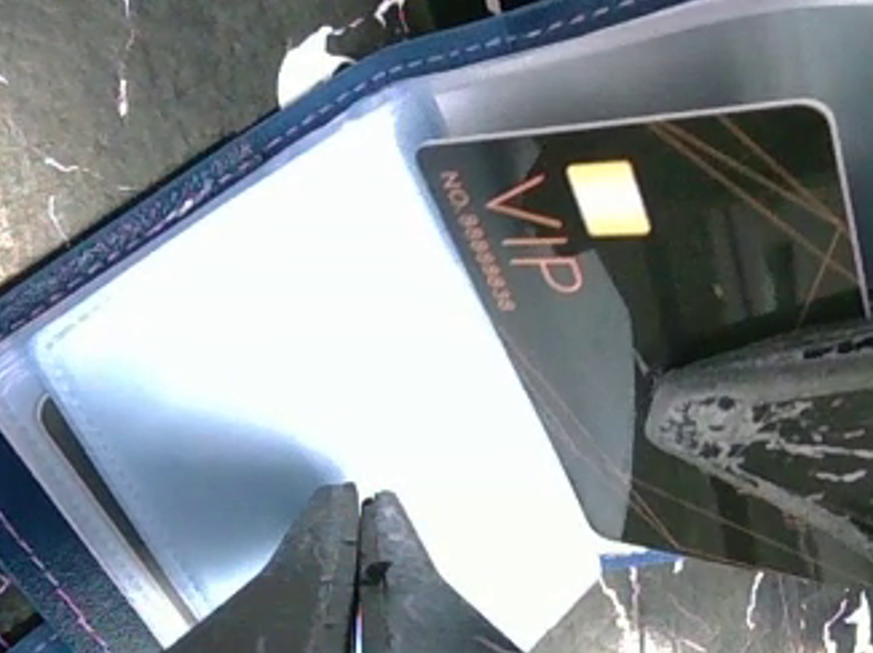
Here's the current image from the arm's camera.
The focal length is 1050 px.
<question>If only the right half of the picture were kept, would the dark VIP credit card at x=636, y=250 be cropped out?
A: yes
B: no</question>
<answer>B</answer>
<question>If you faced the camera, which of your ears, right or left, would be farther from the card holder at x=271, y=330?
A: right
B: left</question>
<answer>B</answer>
